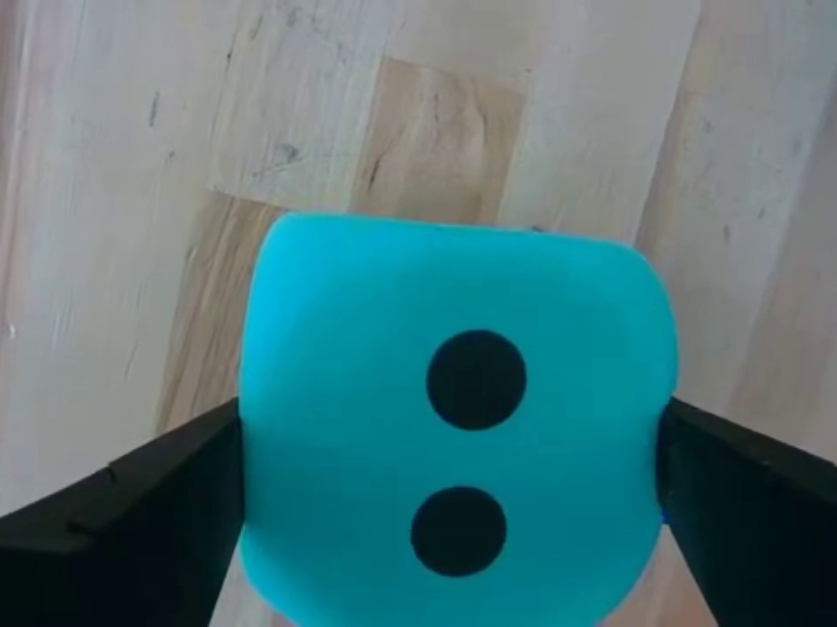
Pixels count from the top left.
In gripper coordinates, the vertical delta from the gripper's pointing axis to the teal die @ (457, 380) is 1.4 cm up.
